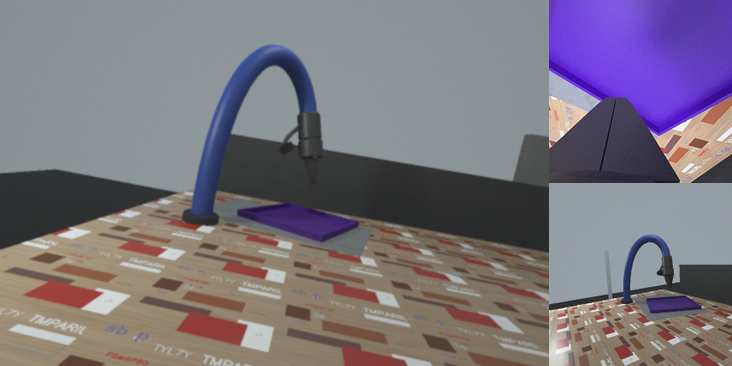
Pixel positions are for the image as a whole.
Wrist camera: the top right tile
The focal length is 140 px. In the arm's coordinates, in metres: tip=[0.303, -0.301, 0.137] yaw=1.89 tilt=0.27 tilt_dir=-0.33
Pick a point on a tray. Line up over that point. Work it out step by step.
Tray: pixel (643, 51)
Going straight down, the gripper lands at: (635, 48)
Gap right in the image: about 0.013 m
Gap up in the image: about -0.004 m
Image right, in the arm's axes = (cos(yaw), sin(yaw)) = (cos(1.89), sin(1.89)) = (-0.314, 0.949)
Image up, in the arm's axes = (-sin(yaw), cos(yaw)) = (-0.949, -0.314)
Move = gap right * image right + gap up * image up = 0.013 * (-0.314, 0.949) + (-0.004) * (-0.949, -0.314) = (0.000, 0.014) m
Goal = tip + move = (0.303, -0.301) + (0.000, 0.014) = (0.303, -0.287) m
Distance to move = sqrt(0.000^2 + 0.014^2) = 0.014 m
Lined up already (within 0.02 m)? 0.014 < 0.02, so yes
